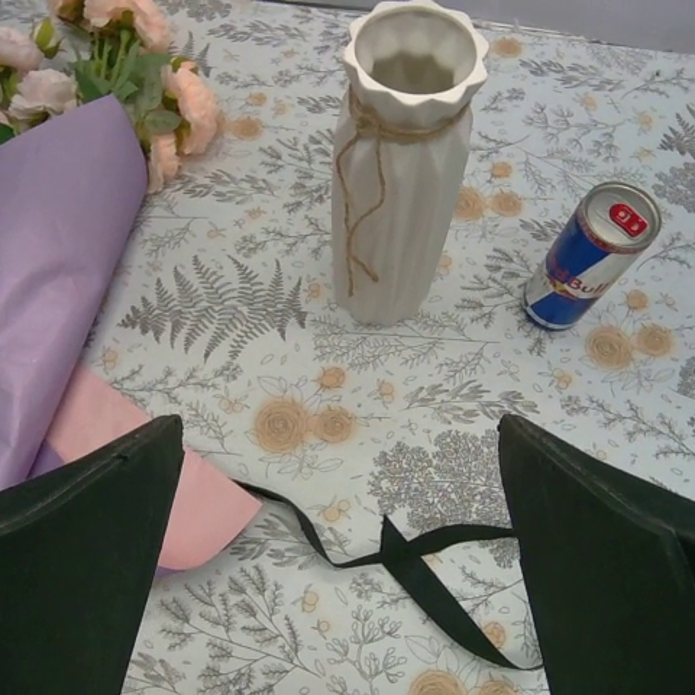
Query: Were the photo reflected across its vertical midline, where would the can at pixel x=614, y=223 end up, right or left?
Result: left
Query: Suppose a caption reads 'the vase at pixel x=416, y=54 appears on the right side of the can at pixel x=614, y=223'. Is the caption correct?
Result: no
